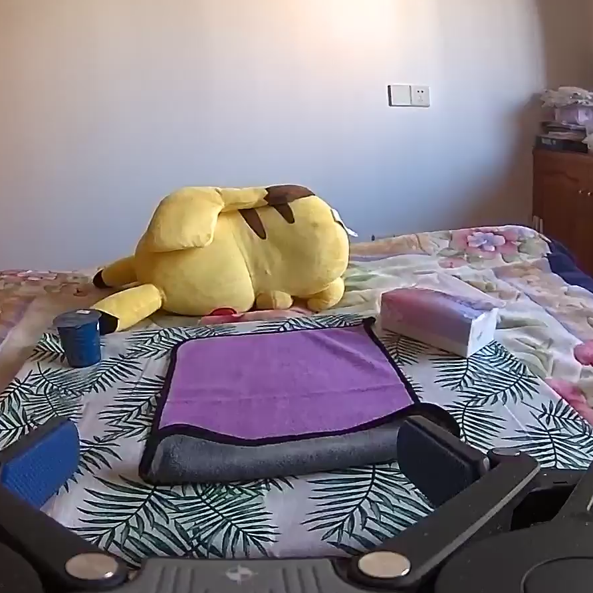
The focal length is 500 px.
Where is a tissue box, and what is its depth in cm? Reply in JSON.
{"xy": [456, 324], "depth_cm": 61.3}
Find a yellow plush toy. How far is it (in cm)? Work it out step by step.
Location: (242, 249)
Endpoints: (213, 187), (225, 307)
Size in the image = √((225 - 213)² + (307 - 187)²) = 121 px
Actual size ≈ 21.5 cm
Distance from the camera = focal length × actual size / size in the image = 500 × 21.5 / 121 = 88.8 cm
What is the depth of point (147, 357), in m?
0.682
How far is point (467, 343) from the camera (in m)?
0.606
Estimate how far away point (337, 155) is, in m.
1.809
